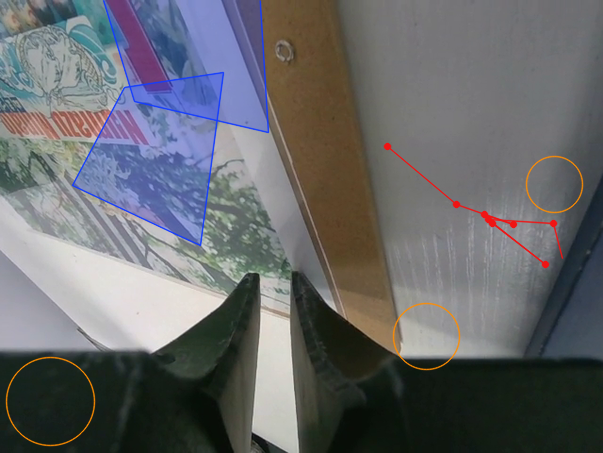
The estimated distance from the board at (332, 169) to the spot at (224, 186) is 1.7 in.
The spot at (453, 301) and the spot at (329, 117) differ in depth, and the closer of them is the spot at (329, 117).
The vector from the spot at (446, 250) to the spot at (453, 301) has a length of 0.8 in.
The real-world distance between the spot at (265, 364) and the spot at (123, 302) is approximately 5.6 in.
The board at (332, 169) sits 3.8 in from the camera.
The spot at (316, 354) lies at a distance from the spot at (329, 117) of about 1.9 in.
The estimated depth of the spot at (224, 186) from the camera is 4.9 in.
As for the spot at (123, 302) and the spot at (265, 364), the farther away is the spot at (123, 302).
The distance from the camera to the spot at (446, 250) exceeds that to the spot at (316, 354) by 0.9 in.
